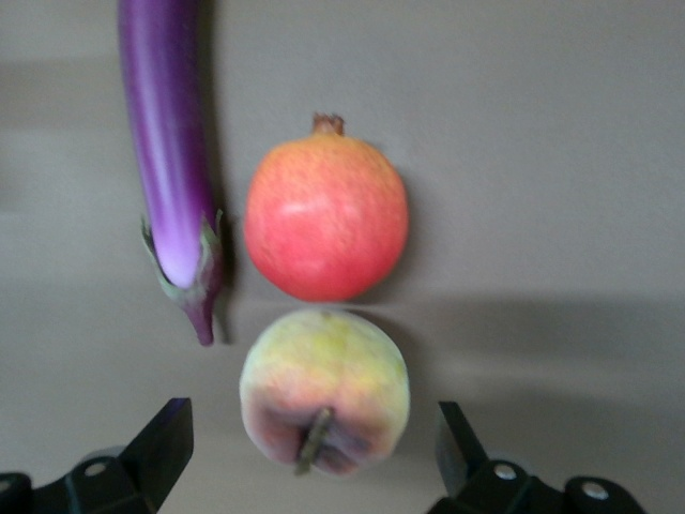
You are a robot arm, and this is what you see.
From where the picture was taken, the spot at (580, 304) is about 8.4 inches away.
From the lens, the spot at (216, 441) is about 10.3 inches away.
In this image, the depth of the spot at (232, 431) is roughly 10.2 inches.
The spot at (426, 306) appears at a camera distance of 9.1 inches.
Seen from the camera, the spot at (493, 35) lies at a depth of 8.6 inches.
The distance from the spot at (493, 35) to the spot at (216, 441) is 11.3 inches.
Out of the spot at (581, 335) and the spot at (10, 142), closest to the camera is the spot at (581, 335).
